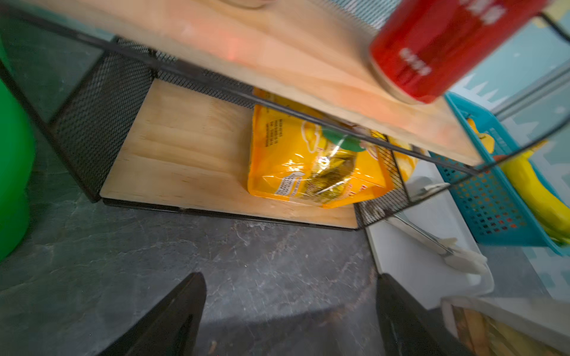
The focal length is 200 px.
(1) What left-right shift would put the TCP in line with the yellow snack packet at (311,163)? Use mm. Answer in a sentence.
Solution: The side offset from the fingertips to the yellow snack packet at (311,163) works out to 27 millimeters right.
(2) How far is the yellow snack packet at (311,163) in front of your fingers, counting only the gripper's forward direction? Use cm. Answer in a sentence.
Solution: To be level with the yellow snack packet at (311,163), the gripper must still advance 13.5 centimeters.
